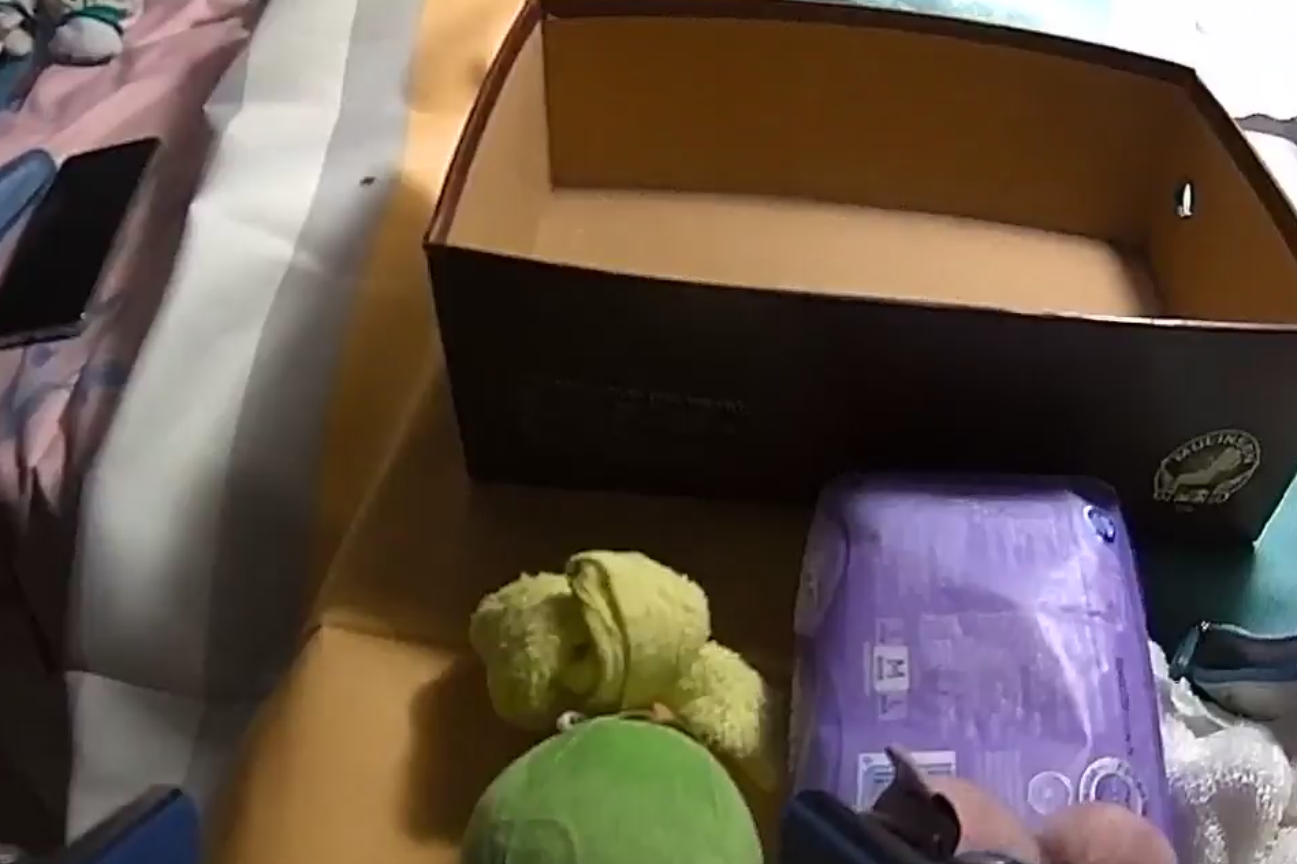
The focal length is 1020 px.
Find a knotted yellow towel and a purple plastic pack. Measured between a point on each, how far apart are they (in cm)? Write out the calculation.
Knotted yellow towel: pixel (614, 636), depth ≈ 27.2 cm
Purple plastic pack: pixel (964, 617), depth ≈ 25.8 cm
Difference across the image ≈ 9.6 cm
Depth difference = 27.2 - 25.8 = 1.4 cm
Distance = √(difference across the image² + depth difference²) = √(9.6² + 1.4²) = 9.7 cm
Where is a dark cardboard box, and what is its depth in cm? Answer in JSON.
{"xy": [744, 248], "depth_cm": 45.6}
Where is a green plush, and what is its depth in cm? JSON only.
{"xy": [614, 852], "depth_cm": 22.0}
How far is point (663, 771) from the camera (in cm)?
23.5
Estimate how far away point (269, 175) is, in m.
0.469
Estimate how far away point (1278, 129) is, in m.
0.496
